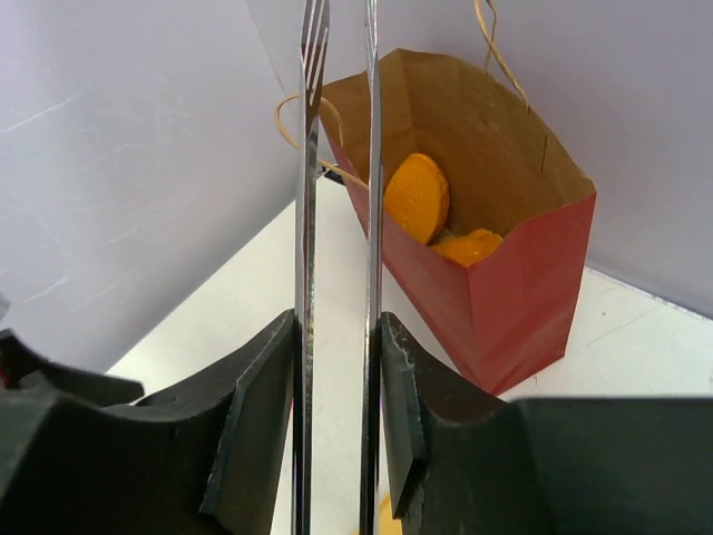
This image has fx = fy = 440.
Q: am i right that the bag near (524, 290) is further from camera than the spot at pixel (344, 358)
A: No.
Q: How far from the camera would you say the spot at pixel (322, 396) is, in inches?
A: 22.1 in.
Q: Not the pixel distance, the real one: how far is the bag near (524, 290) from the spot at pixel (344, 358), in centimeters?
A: 28.8 cm.
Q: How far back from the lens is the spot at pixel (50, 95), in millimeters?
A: 518 mm.
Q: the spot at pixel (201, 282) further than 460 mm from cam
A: Yes.
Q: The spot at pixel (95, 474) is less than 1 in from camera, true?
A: No.
